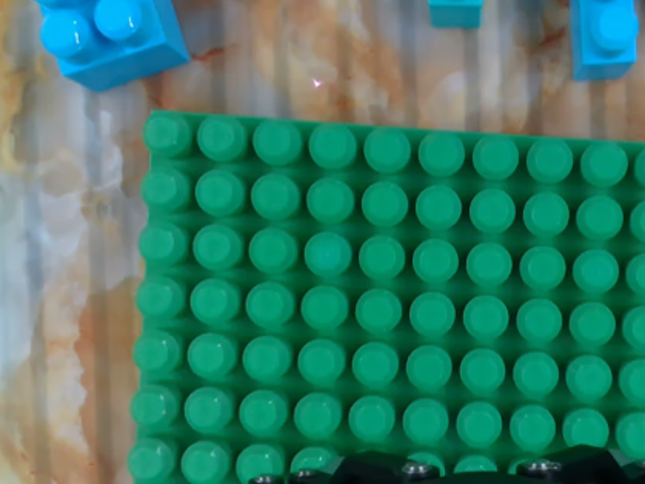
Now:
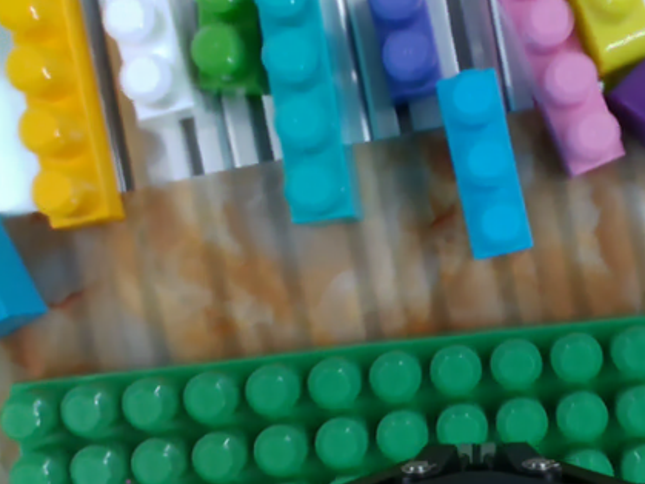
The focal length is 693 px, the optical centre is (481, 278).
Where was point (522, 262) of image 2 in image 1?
[616, 92]
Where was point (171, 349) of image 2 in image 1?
[293, 114]
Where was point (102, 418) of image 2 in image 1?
[235, 143]
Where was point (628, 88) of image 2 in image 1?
out of view
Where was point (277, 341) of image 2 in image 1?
[388, 122]
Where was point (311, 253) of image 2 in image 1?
[430, 50]
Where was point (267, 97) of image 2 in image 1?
out of view
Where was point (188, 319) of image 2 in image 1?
[312, 90]
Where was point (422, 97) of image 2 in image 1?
out of view
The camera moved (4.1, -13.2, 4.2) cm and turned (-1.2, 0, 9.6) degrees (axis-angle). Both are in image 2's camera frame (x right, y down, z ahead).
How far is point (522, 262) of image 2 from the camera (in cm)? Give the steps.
In image 1: (616, 92)
Lens distortion: small
With the camera's turn undone = (616, 92) rotated by (1.2, 0, -9.6) degrees = (583, 56)
Shift in y = 56 - 262 = -206 px
Pixels from centre = 56 - 278 = -222 px
Depth = (focal length * move down - pixels from centre * move ahead) / shift = (693 * (-13.2) - (-222) * 4.2) / (-206) = (-9147.6 - (-932.4)) / (-206) = -8215.2 / (-206) = 39.9 cm
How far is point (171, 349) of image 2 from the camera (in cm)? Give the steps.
In image 1: (293, 114)
Lens distortion: small
With the camera's turn undone = (293, 114) rotated by (1.2, 0, -9.6) degrees = (266, 133)
Shift in y = 133 - 349 = -216 px
Pixels from centre = 133 - 278 = -145 px
Depth = (focal length * move down - pixels from centre * move ahead) / shift = (693 * (-13.2) - (-145) * 4.2) / (-216) = (-9147.6 - (-609)) / (-216) = -8538.6 / (-216) = 39.5 cm
